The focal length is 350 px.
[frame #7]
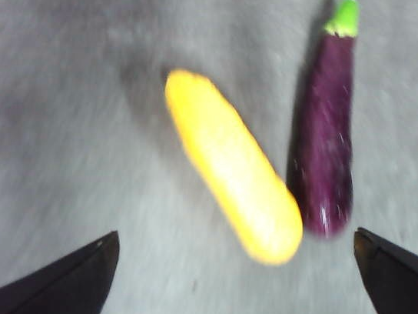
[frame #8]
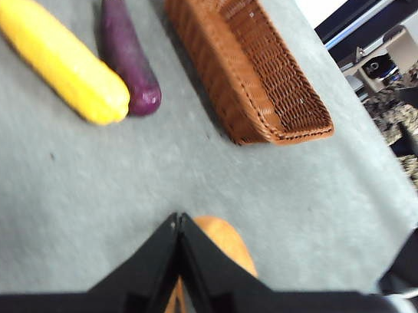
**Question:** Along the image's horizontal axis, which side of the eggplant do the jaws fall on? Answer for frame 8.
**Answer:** right

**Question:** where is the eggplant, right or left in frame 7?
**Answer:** right

